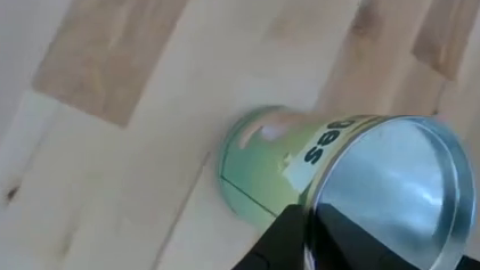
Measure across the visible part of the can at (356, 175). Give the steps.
Physical size ≈ 11.4 cm
Edges: (225, 140), (474, 208)
Apparent size = √((474 − 225)² + (208 − 140)²) = 258 px
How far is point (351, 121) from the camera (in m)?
0.120
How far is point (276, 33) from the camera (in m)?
0.191
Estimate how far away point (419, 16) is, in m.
0.217
